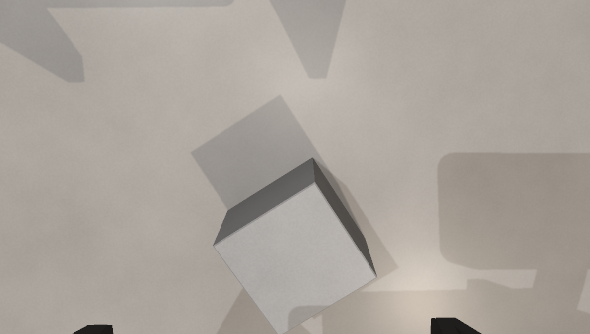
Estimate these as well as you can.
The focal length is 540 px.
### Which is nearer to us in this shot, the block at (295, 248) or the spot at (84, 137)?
The block at (295, 248).

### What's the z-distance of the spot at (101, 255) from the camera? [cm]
24.4 centimetres.

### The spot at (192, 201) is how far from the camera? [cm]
23.8 centimetres.

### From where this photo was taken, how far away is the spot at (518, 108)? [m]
0.227 metres.

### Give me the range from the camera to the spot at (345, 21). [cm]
22.1 centimetres.

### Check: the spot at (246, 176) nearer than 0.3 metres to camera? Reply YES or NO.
YES.

